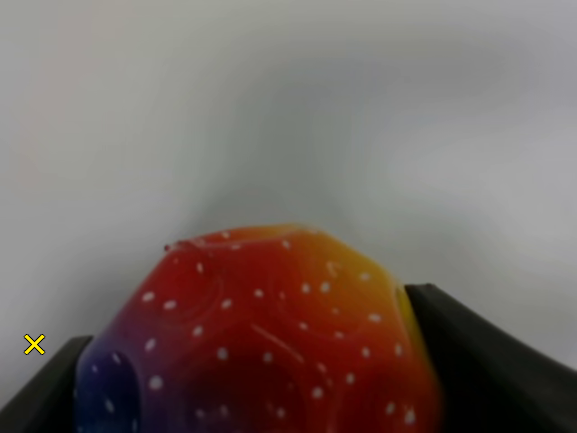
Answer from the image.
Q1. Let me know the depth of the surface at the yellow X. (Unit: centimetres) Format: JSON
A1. {"result_cm": 15.7}

